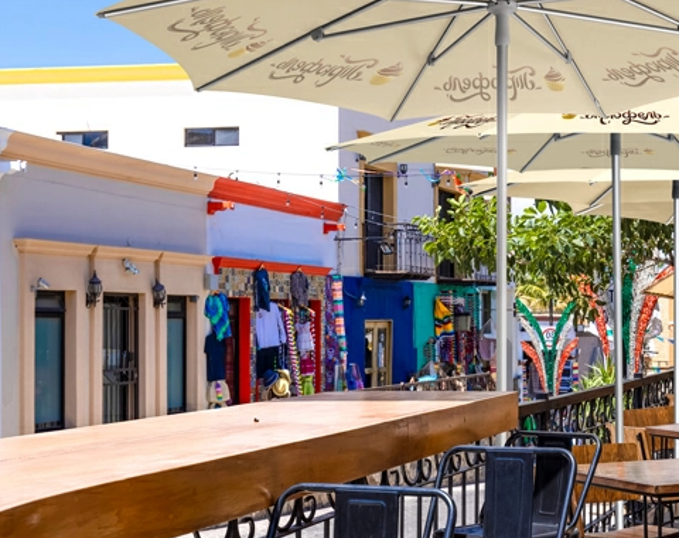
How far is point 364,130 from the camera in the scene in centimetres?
3033

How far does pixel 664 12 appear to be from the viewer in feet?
17.7

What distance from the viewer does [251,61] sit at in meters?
5.69

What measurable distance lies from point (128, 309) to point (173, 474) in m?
19.0

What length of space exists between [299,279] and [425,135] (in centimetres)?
1926

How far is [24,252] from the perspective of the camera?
18.1m

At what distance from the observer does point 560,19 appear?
5.84 meters

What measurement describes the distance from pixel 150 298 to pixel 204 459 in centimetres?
1916

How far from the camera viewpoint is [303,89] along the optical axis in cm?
608

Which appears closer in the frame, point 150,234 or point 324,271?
point 150,234

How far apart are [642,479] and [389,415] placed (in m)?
1.82

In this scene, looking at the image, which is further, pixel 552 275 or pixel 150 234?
pixel 150 234

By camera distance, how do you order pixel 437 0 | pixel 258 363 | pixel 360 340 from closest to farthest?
pixel 437 0
pixel 258 363
pixel 360 340

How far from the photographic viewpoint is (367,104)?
643 cm

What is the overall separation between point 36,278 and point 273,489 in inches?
633

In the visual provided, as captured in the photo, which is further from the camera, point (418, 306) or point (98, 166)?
point (418, 306)

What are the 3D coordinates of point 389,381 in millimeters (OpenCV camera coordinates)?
(1221, 2721, 32612)

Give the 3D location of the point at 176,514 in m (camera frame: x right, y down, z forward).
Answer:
(-0.30, 0.45, 2.47)

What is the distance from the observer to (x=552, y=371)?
26.8 meters

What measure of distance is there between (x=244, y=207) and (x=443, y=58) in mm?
18928

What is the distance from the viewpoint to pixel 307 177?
29652 mm

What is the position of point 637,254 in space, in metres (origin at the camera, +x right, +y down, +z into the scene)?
(3.47, -0.17, 15.49)

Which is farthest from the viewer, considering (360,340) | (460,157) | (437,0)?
(360,340)
